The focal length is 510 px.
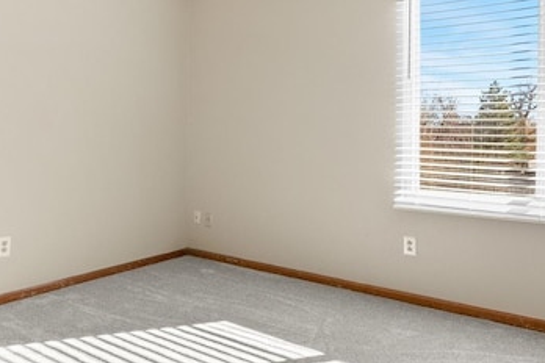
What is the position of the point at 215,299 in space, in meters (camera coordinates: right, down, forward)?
(-0.36, 0.74, 3.24)

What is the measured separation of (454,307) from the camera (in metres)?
3.05

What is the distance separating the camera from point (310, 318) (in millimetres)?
2938

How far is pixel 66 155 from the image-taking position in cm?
337

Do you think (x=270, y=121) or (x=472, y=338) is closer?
(x=472, y=338)

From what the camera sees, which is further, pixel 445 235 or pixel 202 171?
pixel 202 171

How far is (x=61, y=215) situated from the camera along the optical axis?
133 inches

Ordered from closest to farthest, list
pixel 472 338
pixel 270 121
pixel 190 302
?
1. pixel 472 338
2. pixel 190 302
3. pixel 270 121

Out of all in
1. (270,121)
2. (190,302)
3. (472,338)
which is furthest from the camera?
(270,121)

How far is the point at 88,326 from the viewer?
9.02 feet

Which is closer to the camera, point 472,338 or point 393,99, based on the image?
point 472,338

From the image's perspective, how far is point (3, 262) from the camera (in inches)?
121

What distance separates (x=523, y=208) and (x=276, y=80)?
1848mm

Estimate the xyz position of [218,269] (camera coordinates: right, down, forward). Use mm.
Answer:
(-415, 665, 3908)

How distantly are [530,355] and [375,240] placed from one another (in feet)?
3.65

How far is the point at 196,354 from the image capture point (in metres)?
2.44

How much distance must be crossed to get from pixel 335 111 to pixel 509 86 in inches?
42.3

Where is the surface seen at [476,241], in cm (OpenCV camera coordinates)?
(116, 34, 296)

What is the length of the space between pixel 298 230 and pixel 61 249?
1.63 metres

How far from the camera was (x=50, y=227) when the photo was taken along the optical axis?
3.32m

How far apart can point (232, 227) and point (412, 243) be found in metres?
1.49

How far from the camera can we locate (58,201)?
335 centimetres

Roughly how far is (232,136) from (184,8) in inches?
47.2
